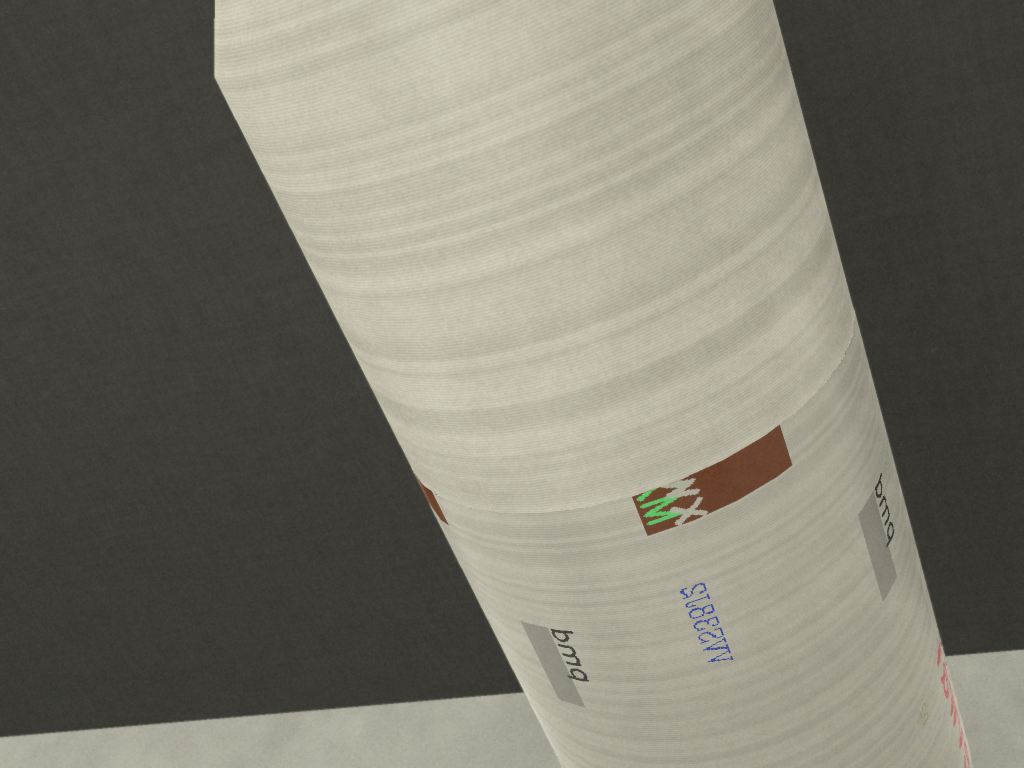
Q1. What's the distance to point x=572, y=102 from the camera position? A rough figure will do.
A1. ~6 inches

Q2. how much further is point x=75, y=371 than point x=834, y=454 from the cam
A rough figure will do.
A2. ~14 inches

Q3. Give me the direct distance from point x=834, y=454 to point x=319, y=645. A rough figure will do.
A3. ~18 inches

Q4. Tell me how far into the scene point x=815, y=534 sits, measured from the camera. A rough figure will do.
A4. ~7 inches

Q5. I want the one farther from the camera, point x=319, y=645 or point x=828, y=750.
A5. point x=319, y=645

